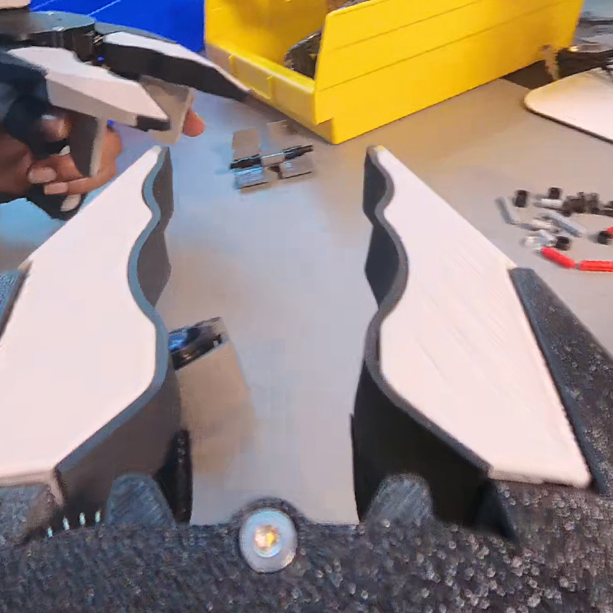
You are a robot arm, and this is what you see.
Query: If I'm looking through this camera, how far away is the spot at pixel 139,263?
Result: ~9.3 cm
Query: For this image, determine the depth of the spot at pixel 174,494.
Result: ~20.9 cm
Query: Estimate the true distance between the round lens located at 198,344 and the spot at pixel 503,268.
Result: ~14.7 cm
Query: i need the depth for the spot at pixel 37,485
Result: ~6.4 cm
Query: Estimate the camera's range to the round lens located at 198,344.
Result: ~21.7 cm
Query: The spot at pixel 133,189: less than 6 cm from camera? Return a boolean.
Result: false
